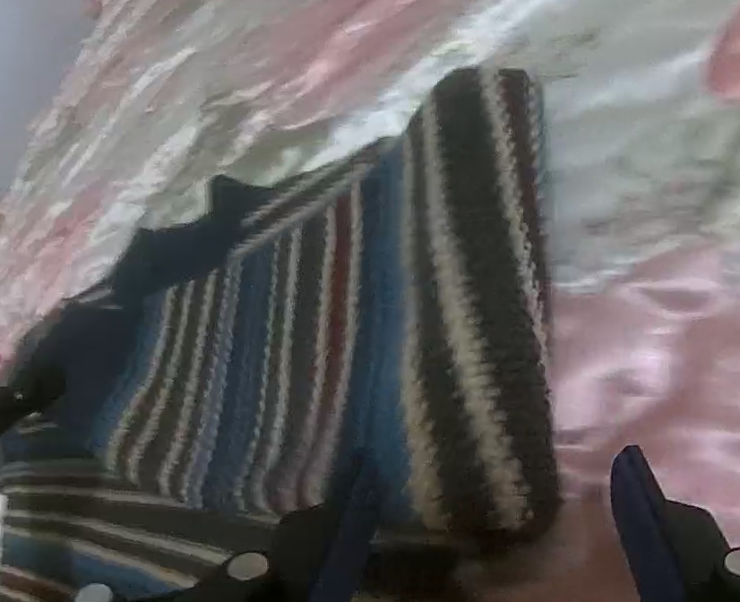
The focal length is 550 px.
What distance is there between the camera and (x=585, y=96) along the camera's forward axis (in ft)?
0.665

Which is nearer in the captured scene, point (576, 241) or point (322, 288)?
point (576, 241)

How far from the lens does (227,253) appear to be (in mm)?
345

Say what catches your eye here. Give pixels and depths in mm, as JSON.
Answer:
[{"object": "navy cuff", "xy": [161, 253], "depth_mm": 414}]

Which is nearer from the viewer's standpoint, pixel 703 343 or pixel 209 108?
pixel 703 343

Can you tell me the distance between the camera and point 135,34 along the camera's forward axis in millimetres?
824

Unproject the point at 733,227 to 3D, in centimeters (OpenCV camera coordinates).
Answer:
(10.6, -2.3, 13.7)

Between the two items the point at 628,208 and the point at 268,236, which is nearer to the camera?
the point at 628,208

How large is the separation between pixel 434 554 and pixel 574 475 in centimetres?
5.1

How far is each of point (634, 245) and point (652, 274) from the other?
1.3 cm

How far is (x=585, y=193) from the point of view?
0.603 ft

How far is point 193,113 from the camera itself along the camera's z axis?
19.65 inches

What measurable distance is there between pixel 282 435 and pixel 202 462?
0.068 metres

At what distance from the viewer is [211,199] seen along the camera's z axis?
38.0 centimetres

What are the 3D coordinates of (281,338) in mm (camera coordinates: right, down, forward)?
(-44, 18, 268)

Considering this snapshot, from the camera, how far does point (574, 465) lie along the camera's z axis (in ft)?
0.487

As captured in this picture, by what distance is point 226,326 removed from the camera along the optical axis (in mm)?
309

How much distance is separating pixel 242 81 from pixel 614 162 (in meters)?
0.377
